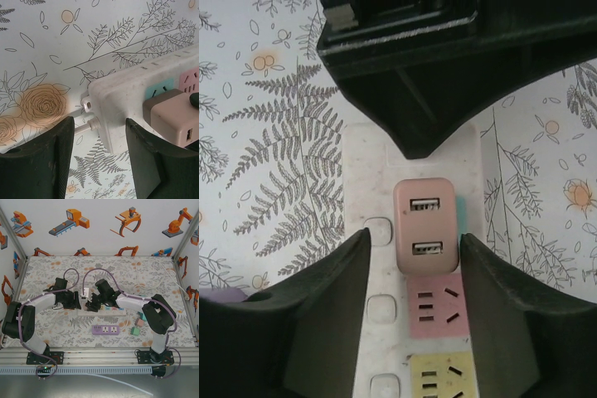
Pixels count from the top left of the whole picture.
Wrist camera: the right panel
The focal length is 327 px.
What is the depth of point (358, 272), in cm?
12.0
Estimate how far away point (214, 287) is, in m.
0.200
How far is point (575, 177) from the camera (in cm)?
21.6
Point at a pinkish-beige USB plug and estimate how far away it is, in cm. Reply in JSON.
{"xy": [427, 225], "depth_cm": 13.3}
